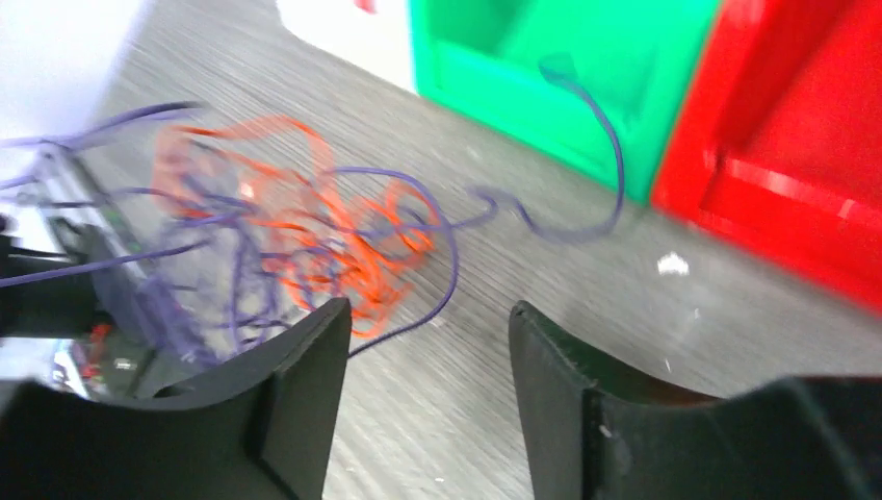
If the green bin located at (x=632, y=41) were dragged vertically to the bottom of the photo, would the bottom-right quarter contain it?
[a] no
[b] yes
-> b
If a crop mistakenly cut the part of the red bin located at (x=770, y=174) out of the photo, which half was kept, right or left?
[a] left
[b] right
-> a
